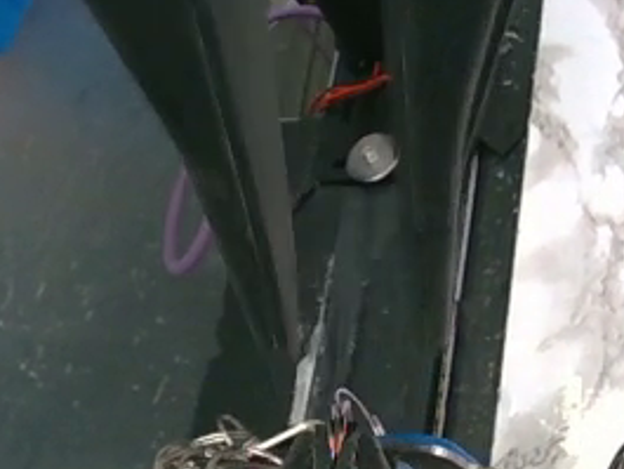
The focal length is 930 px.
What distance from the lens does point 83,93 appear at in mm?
645

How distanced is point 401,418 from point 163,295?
0.548ft

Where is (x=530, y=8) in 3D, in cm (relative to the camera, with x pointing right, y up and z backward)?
(11.7, 12.0, -50.1)

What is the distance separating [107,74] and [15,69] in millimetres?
97

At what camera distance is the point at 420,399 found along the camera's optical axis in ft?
1.337

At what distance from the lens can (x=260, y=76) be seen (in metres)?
0.141

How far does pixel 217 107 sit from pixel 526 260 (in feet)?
1.049

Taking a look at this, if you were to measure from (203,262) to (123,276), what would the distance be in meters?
0.054

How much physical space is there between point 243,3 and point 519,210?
1.058 ft

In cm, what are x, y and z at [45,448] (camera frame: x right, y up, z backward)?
(-14.2, -11.5, -49.5)

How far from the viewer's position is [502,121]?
47.3 centimetres

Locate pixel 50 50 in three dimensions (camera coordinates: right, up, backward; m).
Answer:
(-0.186, 0.130, -0.692)

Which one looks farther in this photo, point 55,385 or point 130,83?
point 130,83

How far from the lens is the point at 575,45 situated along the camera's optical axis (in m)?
0.470

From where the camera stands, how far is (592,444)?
359 mm

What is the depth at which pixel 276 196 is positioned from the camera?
0.470 ft

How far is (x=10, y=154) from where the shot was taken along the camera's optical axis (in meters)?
0.650

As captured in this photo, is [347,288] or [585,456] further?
[347,288]

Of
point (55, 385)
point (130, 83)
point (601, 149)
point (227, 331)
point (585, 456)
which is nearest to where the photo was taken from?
point (585, 456)

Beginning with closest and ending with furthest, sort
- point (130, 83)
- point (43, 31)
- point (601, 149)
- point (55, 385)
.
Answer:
1. point (601, 149)
2. point (55, 385)
3. point (130, 83)
4. point (43, 31)

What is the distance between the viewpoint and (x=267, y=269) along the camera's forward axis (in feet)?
0.445

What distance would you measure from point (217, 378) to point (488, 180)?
16.7 centimetres
